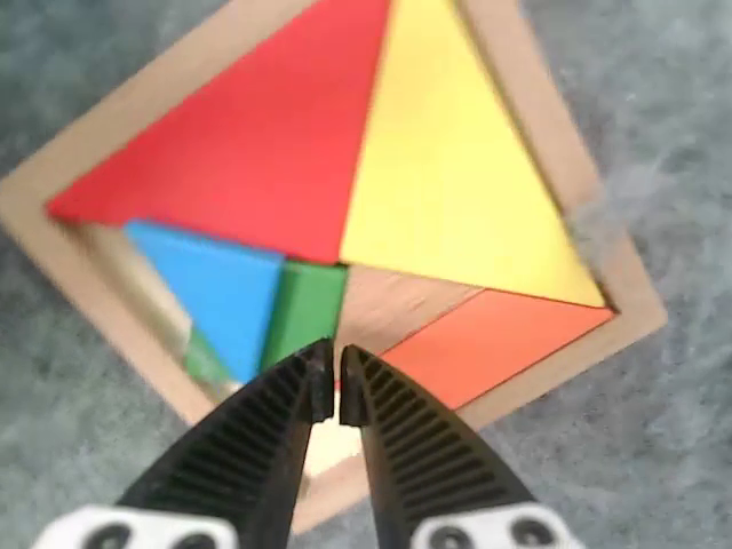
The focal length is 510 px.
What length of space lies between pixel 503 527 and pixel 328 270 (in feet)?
0.223

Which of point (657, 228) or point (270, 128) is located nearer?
point (270, 128)

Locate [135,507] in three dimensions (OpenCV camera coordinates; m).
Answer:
(-0.035, 0.034, 0.076)

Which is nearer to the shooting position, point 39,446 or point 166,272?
point 166,272

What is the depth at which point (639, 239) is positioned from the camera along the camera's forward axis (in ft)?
0.445

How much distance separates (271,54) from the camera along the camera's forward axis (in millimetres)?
108

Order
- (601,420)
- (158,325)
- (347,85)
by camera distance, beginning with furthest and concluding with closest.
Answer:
(601,420) > (158,325) > (347,85)

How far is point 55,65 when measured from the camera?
0.377 ft

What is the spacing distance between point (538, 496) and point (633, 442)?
0.033m

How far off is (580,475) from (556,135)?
0.105 metres

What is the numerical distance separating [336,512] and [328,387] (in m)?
0.057

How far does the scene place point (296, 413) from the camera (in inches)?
3.89

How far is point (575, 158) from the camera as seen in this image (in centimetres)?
11.9

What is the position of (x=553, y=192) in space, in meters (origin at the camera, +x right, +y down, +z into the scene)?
(0.041, -0.019, 0.122)

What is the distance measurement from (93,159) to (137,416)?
0.237 ft

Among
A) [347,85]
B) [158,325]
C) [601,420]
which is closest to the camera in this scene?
[347,85]

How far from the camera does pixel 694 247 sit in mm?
137

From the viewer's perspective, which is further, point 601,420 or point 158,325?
point 601,420

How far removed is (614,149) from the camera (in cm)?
12.8

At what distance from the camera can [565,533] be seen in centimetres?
7.3

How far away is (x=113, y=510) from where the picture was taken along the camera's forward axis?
0.073m

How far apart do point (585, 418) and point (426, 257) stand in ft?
0.245

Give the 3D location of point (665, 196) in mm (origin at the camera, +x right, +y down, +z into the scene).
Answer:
(74, -20, 132)
